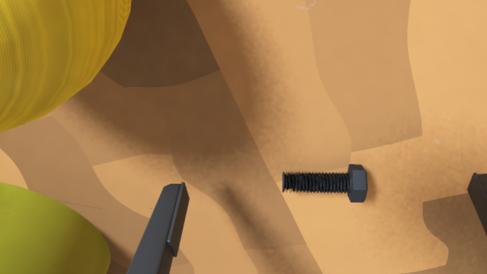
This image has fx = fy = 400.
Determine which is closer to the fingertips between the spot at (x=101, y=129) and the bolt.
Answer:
The bolt
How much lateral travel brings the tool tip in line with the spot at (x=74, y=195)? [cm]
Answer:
10 centimetres to the left
